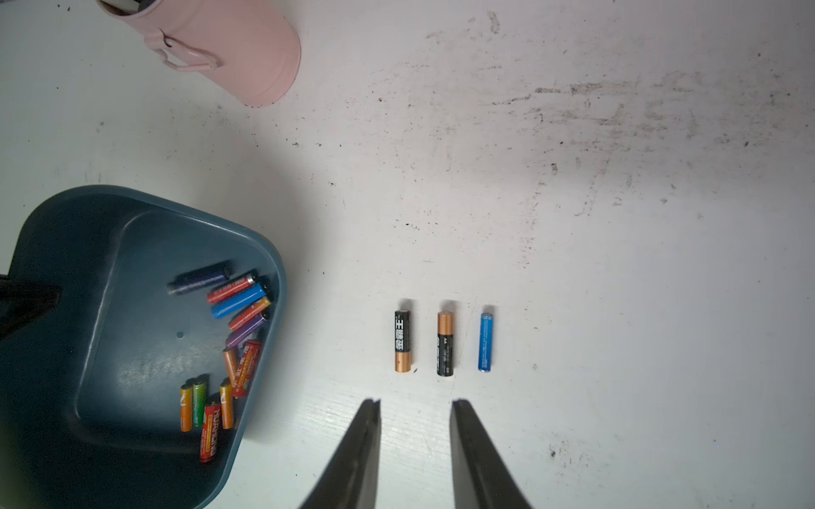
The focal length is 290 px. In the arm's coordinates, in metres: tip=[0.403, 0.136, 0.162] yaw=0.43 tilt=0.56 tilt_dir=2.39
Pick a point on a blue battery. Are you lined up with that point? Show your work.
Blue battery: at (485, 343)
Going straight down, the gripper lands at: (450, 329)
Gap right in the image ≈ 0.028 m
Gap up in the image ≈ -0.009 m
Image right, in the arm's axes = (cos(yaw), sin(yaw)) = (cos(0.43), sin(0.43)) = (0.909, 0.417)
Image up, in the arm's axes = (-sin(yaw), cos(yaw)) = (-0.417, 0.909)
Move = gap right * image right + gap up * image up = 0.028 * (0.909, 0.417) + (-0.009) * (-0.417, 0.909) = (0.029, 0.003) m
New position = tip + move = (0.403, 0.136) + (0.029, 0.003) = (0.432, 0.139) m
Length of the move = sqrt(0.029^2 + 0.003^2) = 0.029 m
Lined up (within 0.02 m)? 0.029 >= 0.02, so no
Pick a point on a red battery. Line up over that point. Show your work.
Red battery: at (244, 281)
Going straight down, the gripper lands at: (450, 329)
Gap right in the image ≈ -0.199 m
Gap up in the image ≈ 0.034 m
Image right, in the arm's axes = (cos(yaw), sin(yaw)) = (cos(0.43), sin(0.43)) = (0.909, 0.417)
Image up, in the arm's axes = (-sin(yaw), cos(yaw)) = (-0.417, 0.909)
Move = gap right * image right + gap up * image up = -0.199 * (0.909, 0.417) + 0.034 * (-0.417, 0.909) = (-0.195, -0.052) m
New position = tip + move = (0.403, 0.136) + (-0.195, -0.052) = (0.208, 0.084) m
Length of the move = sqrt((-0.195)^2 + (-0.052)^2) = 0.202 m
Lined up before moving (within 0.02 m)? 0.202 >= 0.02, so no
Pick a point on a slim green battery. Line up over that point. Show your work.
Slim green battery: at (199, 387)
Going straight down, the gripper lands at: (450, 329)
Gap right in the image ≈ -0.250 m
Gap up in the image ≈ -0.065 m
Image right, in the arm's axes = (cos(yaw), sin(yaw)) = (cos(0.43), sin(0.43)) = (0.909, 0.417)
Image up, in the arm's axes = (-sin(yaw), cos(yaw)) = (-0.417, 0.909)
Move = gap right * image right + gap up * image up = -0.250 * (0.909, 0.417) + (-0.065) * (-0.417, 0.909) = (-0.200, -0.163) m
New position = tip + move = (0.403, 0.136) + (-0.200, -0.163) = (0.203, -0.027) m
Length of the move = sqrt((-0.200)^2 + (-0.163)^2) = 0.258 m
Lined up before moving (within 0.02 m)? 0.258 >= 0.02, so no
